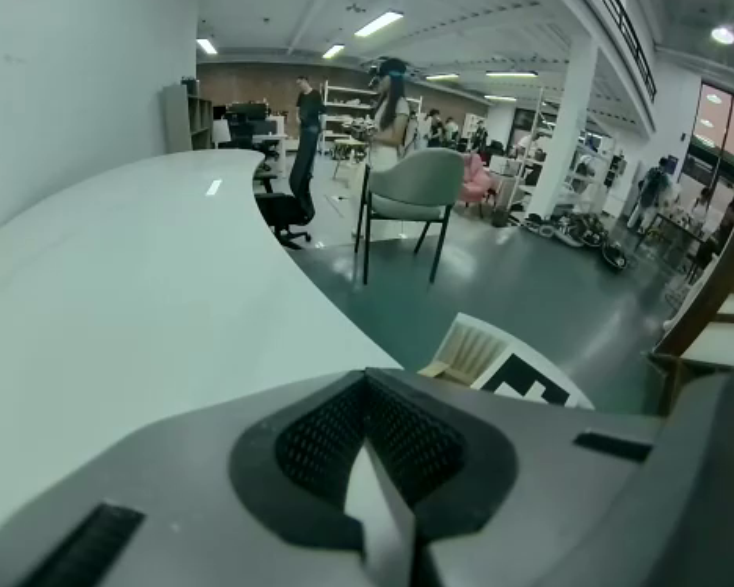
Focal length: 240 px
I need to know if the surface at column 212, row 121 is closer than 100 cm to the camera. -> no
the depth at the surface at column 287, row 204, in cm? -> 155.2
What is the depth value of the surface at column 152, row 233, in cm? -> 19.1
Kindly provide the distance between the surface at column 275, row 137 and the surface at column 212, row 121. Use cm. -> 212.3
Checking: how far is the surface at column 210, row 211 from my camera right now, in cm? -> 24.2
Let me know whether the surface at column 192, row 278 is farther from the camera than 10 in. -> no
